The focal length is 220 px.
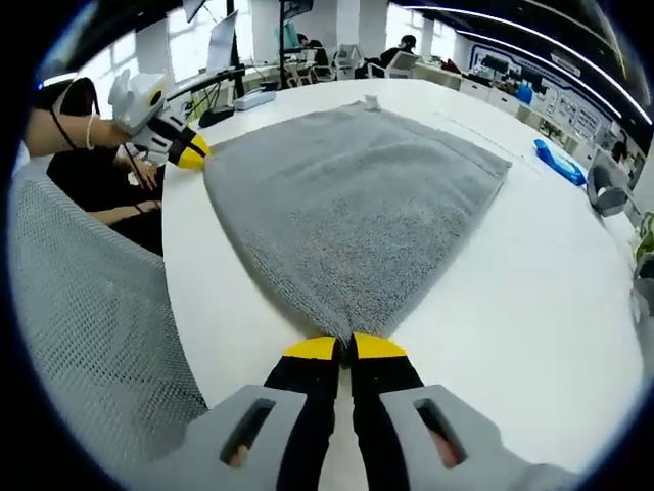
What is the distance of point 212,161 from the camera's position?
10.40 inches

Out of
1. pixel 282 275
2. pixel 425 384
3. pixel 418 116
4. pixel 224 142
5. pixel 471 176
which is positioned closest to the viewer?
pixel 425 384

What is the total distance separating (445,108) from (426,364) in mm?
612

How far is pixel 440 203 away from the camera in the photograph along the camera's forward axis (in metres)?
0.201

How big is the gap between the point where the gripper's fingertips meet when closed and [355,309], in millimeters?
12

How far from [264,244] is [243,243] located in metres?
0.020

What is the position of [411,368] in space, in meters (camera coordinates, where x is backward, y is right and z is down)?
(-0.071, 0.029, 0.051)

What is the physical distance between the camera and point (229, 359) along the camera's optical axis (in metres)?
0.113

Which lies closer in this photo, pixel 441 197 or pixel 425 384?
pixel 425 384

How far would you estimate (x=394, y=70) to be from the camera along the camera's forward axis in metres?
2.064

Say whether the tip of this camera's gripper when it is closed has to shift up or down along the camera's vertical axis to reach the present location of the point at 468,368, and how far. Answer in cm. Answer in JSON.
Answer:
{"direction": "down", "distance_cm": 2.9}

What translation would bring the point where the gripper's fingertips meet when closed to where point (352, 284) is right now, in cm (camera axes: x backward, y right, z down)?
(-1.9, -0.2, -2.4)

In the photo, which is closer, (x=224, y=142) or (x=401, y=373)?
(x=401, y=373)

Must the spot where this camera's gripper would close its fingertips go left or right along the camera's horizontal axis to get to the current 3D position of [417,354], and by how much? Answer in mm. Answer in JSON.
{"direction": "right", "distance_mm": 38}

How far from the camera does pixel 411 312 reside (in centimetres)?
13.3

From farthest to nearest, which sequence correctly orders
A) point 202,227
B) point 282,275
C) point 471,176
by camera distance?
point 471,176, point 202,227, point 282,275

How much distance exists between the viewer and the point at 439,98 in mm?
558

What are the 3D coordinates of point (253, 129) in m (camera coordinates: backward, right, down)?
(-0.345, -0.159, -0.205)

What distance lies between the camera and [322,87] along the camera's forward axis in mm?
580

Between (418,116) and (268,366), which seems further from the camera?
(418,116)

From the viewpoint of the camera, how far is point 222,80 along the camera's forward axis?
54.2 cm

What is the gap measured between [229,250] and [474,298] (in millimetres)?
204

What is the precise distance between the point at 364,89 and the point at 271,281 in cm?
65.9

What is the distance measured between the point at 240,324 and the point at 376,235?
0.408ft

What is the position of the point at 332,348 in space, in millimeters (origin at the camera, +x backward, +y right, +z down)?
(-90, -3, 50)

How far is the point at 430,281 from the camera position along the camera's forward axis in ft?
0.482

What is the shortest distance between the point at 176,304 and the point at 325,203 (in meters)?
0.164
